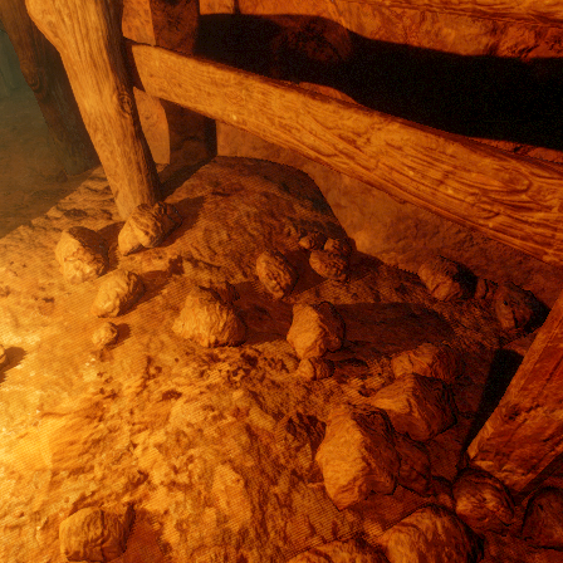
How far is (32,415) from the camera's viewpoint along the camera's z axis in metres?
1.73

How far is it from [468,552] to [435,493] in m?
0.21

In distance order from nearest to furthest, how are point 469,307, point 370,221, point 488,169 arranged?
1. point 488,169
2. point 469,307
3. point 370,221

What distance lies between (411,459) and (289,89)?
4.64ft

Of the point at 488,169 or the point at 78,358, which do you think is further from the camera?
the point at 78,358

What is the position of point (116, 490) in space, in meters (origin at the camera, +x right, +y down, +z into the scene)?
(-0.62, 0.79, 1.41)

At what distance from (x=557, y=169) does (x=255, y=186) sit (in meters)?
2.00

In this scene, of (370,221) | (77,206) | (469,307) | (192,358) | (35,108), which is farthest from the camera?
(35,108)

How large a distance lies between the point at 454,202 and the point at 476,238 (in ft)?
3.26

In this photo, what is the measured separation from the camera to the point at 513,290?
217 cm

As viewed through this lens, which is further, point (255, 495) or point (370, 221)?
point (370, 221)

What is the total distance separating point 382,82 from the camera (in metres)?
2.01

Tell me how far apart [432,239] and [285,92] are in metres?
1.18

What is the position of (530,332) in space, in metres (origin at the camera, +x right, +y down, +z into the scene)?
(1.21, 0.26, 2.08)

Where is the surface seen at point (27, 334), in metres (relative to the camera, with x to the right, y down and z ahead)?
(-1.44, 0.30, 2.13)

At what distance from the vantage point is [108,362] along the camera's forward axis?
195cm

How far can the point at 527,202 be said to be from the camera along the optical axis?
1158 millimetres

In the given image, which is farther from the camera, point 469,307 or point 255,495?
point 469,307

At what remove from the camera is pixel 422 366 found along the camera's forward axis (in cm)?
176

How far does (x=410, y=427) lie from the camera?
4.88 ft

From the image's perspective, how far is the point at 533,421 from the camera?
1.13 m

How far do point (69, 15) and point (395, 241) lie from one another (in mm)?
2101

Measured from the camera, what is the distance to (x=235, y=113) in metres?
1.89
